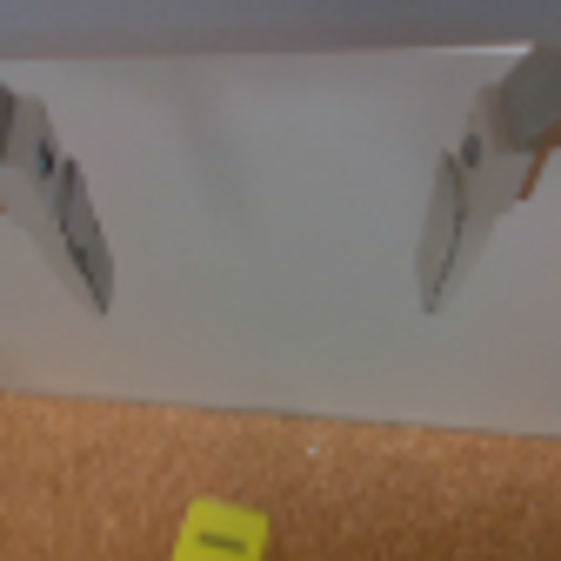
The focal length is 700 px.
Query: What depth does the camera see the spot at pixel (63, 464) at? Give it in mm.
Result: 388 millimeters
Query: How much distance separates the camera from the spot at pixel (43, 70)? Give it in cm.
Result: 24.7 centimeters
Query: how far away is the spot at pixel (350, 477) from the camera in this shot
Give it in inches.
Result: 15.1 inches
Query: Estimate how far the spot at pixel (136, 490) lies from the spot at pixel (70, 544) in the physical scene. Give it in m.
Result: 0.041 meters
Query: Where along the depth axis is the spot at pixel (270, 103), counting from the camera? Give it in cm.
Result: 25.1 centimeters
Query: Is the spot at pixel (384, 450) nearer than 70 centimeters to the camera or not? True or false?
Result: true
